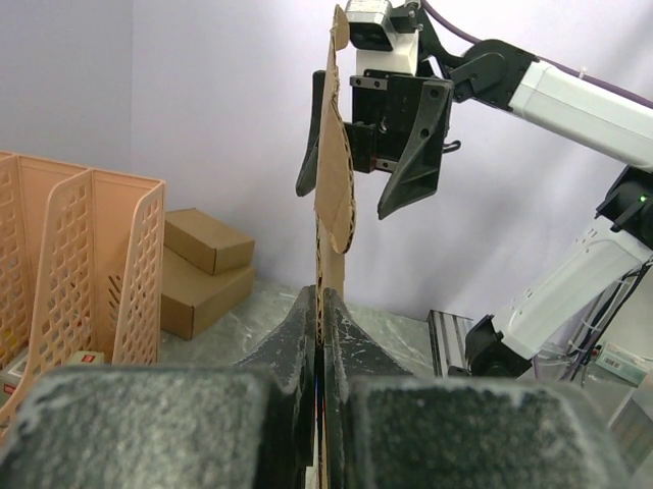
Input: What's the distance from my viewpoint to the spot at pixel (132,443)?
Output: Close to 35 mm.
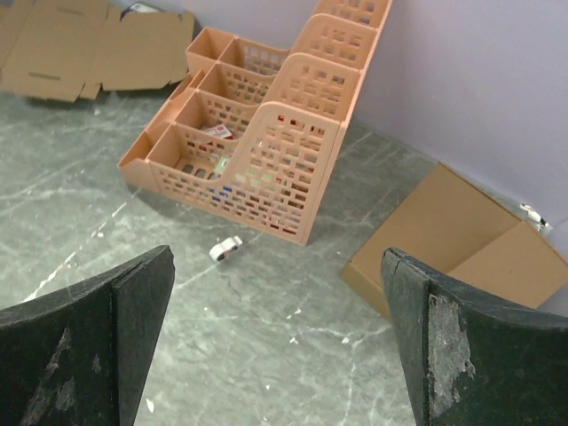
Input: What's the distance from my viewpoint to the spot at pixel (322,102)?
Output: Close to 409 mm.
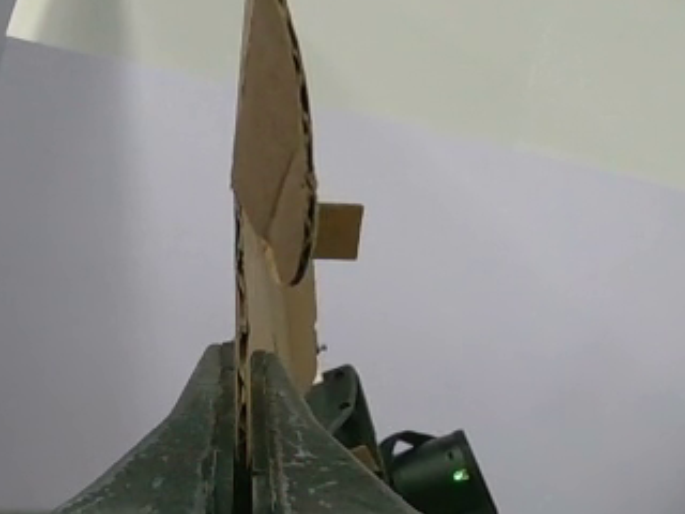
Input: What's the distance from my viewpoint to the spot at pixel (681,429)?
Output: Close to 941 mm.
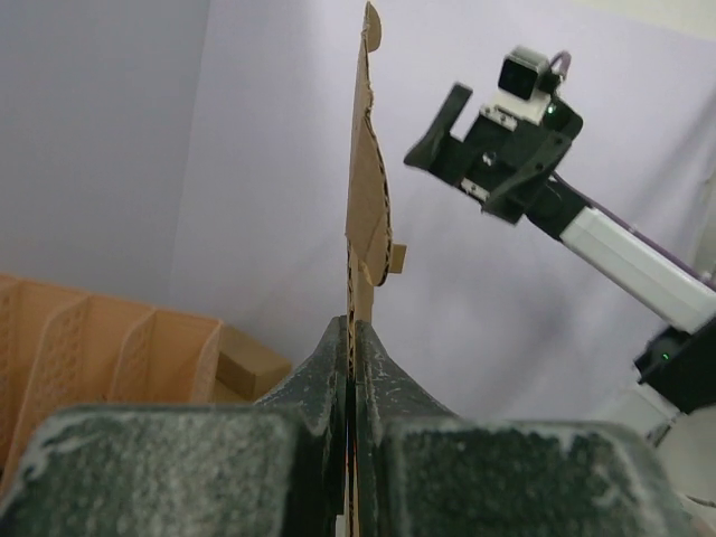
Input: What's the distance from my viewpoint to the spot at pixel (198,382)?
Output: Close to 481 mm.
